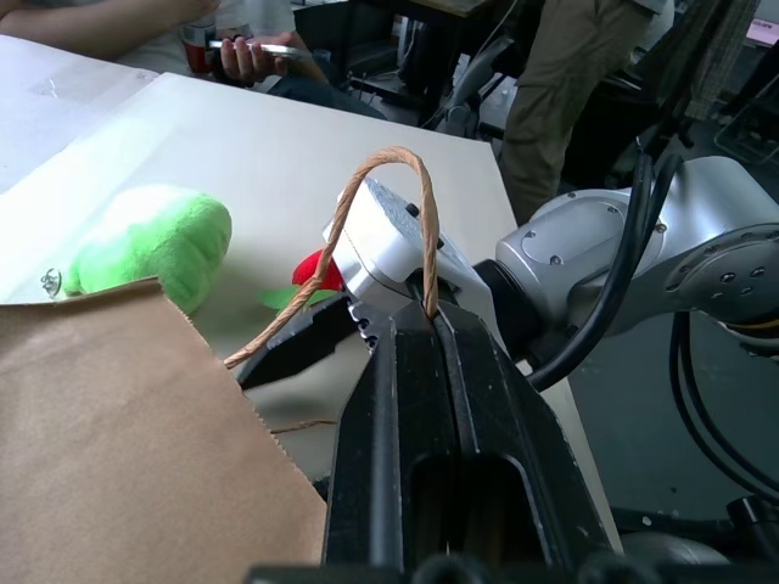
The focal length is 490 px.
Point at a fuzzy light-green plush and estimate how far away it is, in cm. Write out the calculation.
Position in the image: (166, 231)
Opposite edges: (86, 235), (223, 256)
Size in pixels = √((223 − 86)² + (256 − 235)²) = 139 px
True size ≈ 7.1 cm
Depth = focal length × true size ÷ size in pixels = 490 × 7.1 ÷ 139 = 25.0 cm
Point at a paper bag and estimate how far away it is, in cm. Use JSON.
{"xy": [144, 475], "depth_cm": 11.0}
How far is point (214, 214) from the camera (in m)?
0.276
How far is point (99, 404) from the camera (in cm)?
12.4
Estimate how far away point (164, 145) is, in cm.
42.6
